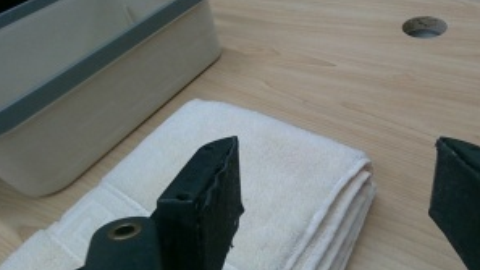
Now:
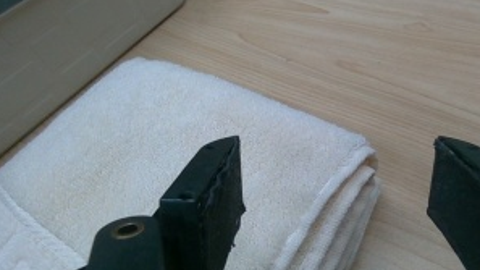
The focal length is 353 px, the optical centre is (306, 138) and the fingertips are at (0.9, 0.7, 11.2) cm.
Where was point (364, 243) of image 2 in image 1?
[361, 237]
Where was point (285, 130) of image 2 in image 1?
[309, 147]
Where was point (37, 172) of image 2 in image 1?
[141, 174]
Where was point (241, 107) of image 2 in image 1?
[279, 132]
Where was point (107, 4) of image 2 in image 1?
[167, 59]
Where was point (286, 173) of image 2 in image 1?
[309, 176]
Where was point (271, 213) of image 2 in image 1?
[291, 208]
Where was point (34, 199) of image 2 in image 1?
[140, 192]
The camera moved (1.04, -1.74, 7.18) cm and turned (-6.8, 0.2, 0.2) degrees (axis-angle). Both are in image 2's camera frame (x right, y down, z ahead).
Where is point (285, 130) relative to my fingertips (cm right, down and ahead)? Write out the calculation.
Same point in image 1: (309, 147)
Lens distortion: small
With the camera's turn undone = (309, 147) rotated by (6.8, -0.2, -0.2) degrees = (308, 105)
Parallax in y = 105 − 130 = -25 px
Pixels from centre = 105 − 138 = -33 px
Depth = (focal length × move down − pixels from centre × move ahead) ÷ parallax = (353 × (-1.74) − (-33) × 7.18) ÷ (-25) = (-614.22 − (-236.94)) ÷ (-25) = -377.28 ÷ (-25) = 15.1 cm
Right of the camera = (x − centre x) × depth ÷ focal length = (285 − 306) × 15.1 ÷ 353 = -0.9 cm
Down from the camera = (y − centre y) × depth ÷ focal length = (130 − 138) × 15.1 ÷ 353 = -0.3 cm
From the fingertips = (right, down, depth) − fingertips = (-0.9, -0.3, 15.1) − (0.9, 0.7, 11.2) = (-1.8, -1.0, 3.9) cm
Between the fingers? no
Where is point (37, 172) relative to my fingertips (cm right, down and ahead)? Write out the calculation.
Same point in image 1: (141, 174)
Lens distortion: small
With the camera's turn undone = (141, 174) rotated by (6.8, -0.2, -0.2) degrees = (140, 133)
Parallax in x = 140 − 37 = 103 px
Pixels from centre = 140 − 306 = -166 px
Depth = (focal length × move right − pixels from centre × move ahead) ÷ parallax = (353 × 1.04 − (-166) × 7.18) ÷ 103 = (367.12 − (-1191.88)) ÷ 103 = 1559 ÷ 103 = 15.1 cm
Right of the camera = (x − centre x) × depth ÷ focal length = (37 − 306) × 15.1 ÷ 353 = -11.5 cm
Down from the camera = (y − centre y) × depth ÷ focal length = (172 − 138) × 15.1 ÷ 353 = 1.5 cm
From the fingertips = (right, down, depth) − fingertips = (-11.5, 1.5, 15.1) − (0.9, 0.7, 11.2) = (-12.4, 0.8, 3.9) cm
Between the fingers? no
